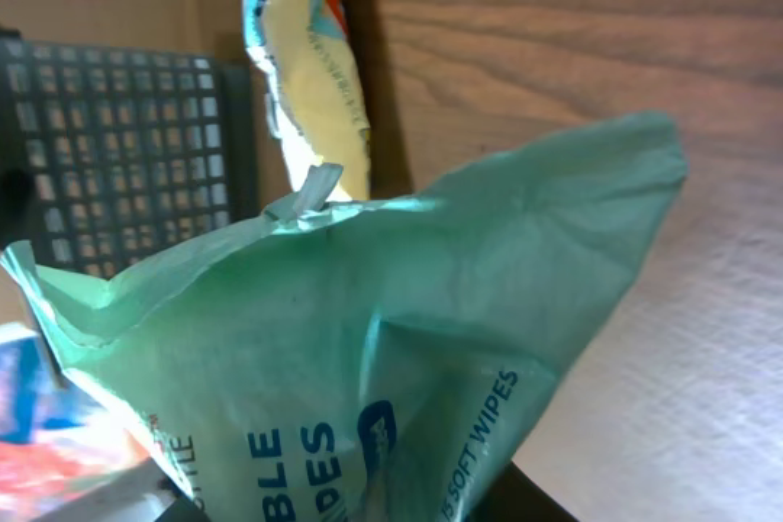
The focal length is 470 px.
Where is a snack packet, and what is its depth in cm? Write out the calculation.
Pixel: (299, 50)
Edges: (269, 108), (359, 87)
Apparent size = √((359 − 269)² + (108 − 87)²) = 92 px
True size ≈ 5.9 cm
Distance from the camera = focal length × true size ÷ apparent size = 470 × 5.9 ÷ 92 = 30.1 cm
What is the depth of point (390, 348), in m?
0.067
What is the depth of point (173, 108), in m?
0.524
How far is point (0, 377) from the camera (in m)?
0.934
